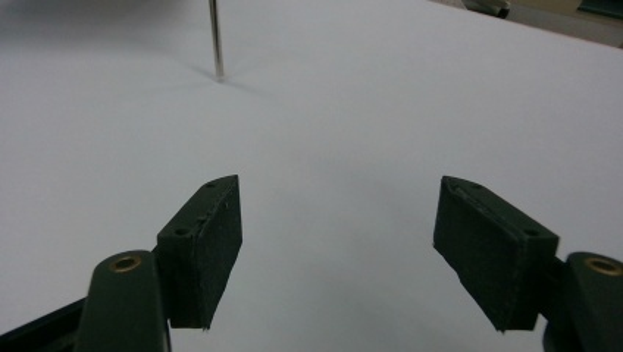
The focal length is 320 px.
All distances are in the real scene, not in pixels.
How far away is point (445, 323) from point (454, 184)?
0.258 ft

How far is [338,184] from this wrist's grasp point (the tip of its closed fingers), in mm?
73

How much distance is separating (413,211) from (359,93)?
0.361 feet

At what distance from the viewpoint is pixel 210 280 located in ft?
0.239

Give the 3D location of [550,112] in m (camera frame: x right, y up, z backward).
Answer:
(0.185, 0.050, -0.244)

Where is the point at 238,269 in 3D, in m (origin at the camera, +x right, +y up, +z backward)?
(-0.033, -0.043, -0.148)

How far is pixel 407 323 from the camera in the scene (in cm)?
13.7

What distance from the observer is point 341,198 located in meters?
0.178

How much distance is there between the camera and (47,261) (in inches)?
5.69

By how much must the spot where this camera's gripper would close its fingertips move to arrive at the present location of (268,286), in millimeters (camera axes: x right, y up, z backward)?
(-28, -41, -31)

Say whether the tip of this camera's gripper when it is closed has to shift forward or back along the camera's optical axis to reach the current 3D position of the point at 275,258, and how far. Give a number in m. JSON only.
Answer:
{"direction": "forward", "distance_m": 0.040}

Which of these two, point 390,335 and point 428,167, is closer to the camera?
point 390,335

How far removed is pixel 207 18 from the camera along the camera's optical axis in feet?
1.020

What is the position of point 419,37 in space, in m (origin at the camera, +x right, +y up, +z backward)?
(0.107, 0.137, -0.311)

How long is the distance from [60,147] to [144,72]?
0.285 ft

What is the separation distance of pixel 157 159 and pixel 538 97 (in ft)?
0.946

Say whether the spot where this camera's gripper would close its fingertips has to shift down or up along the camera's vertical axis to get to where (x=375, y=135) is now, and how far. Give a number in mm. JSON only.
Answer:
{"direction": "up", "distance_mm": 36}

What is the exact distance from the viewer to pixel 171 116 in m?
0.215

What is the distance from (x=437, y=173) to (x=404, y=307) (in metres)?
0.088

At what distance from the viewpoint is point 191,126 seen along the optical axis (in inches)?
8.23

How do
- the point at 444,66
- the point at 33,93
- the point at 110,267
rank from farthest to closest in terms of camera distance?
the point at 444,66
the point at 33,93
the point at 110,267

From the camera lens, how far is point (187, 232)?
0.224 ft

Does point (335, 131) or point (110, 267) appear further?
point (335, 131)

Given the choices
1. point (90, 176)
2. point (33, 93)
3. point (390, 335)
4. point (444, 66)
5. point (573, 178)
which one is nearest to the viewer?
point (390, 335)

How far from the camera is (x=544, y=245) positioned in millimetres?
66

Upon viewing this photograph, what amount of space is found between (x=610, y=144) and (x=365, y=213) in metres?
0.194

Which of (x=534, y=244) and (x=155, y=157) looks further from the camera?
(x=155, y=157)
